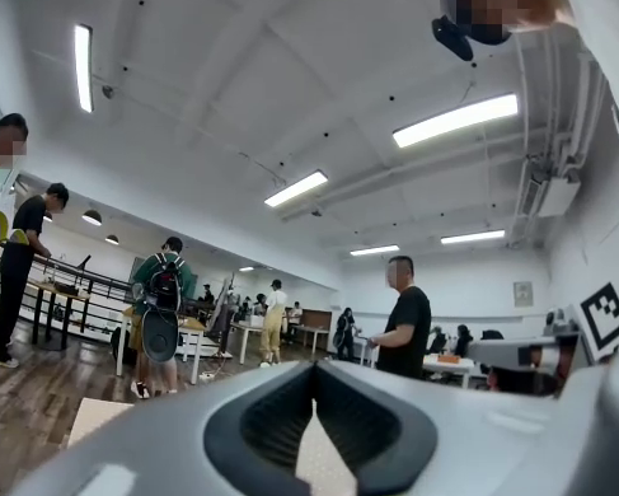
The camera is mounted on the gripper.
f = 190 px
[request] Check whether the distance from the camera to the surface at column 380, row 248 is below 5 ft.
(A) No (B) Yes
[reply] (A) No
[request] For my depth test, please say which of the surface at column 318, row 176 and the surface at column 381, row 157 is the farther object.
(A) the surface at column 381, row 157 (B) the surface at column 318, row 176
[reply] (A) the surface at column 381, row 157
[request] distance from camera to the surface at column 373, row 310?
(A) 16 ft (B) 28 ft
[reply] (A) 16 ft
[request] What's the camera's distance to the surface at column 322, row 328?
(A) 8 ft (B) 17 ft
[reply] (B) 17 ft
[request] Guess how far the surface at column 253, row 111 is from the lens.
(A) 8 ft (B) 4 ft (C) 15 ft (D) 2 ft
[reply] (A) 8 ft
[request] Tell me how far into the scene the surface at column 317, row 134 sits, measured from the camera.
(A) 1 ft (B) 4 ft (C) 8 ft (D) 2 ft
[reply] (C) 8 ft
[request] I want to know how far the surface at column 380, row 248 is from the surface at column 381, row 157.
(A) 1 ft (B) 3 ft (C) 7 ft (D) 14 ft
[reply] (C) 7 ft
